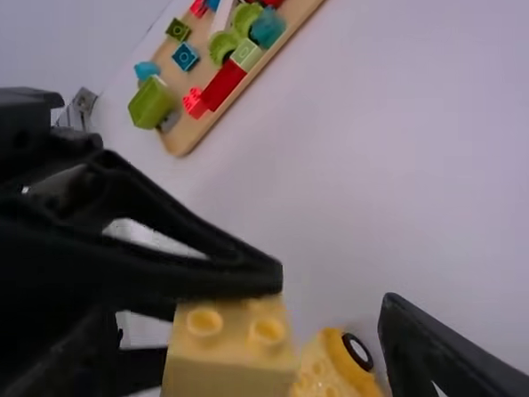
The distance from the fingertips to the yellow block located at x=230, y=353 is 0.017 meters.
